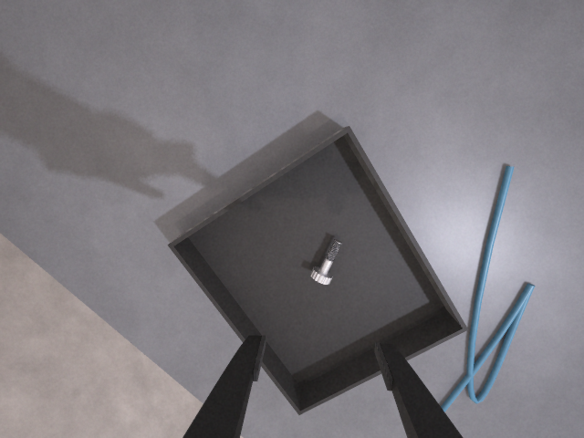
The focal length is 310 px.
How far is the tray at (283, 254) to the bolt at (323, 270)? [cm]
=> About 3.9 cm.
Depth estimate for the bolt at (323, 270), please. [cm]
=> It's roughly 27.4 cm from the lens.
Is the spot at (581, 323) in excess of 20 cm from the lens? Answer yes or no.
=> Yes.
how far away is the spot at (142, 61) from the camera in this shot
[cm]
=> The spot at (142, 61) sits about 25.2 cm away.
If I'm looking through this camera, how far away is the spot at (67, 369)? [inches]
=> Maybe 22.3 in.
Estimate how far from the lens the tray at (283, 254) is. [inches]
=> Estimated at 11.2 in.
